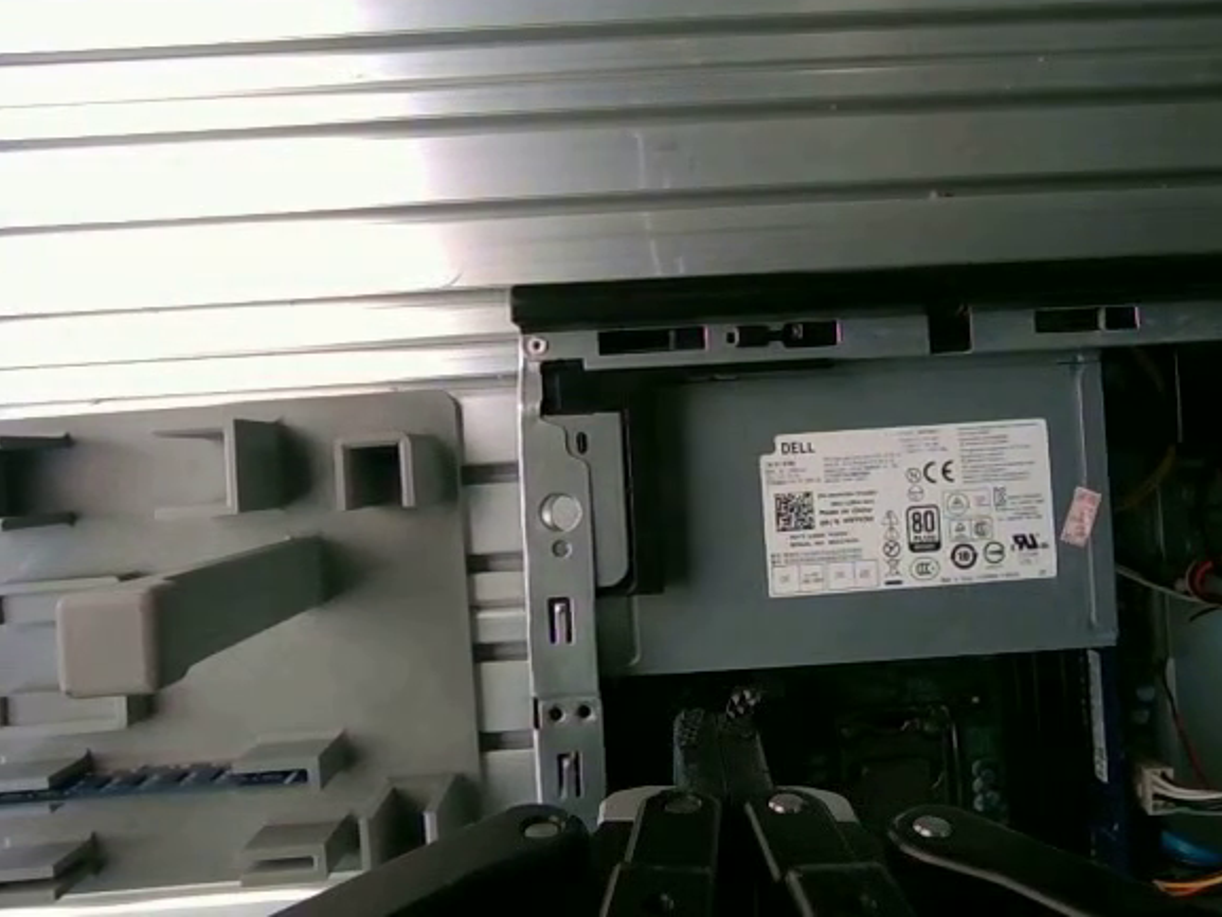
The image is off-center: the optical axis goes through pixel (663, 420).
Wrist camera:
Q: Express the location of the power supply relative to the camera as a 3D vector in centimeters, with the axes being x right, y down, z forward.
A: 5.7, 4.2, 22.0
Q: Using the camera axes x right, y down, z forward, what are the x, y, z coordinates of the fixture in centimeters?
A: -10.9, 8.0, 36.8
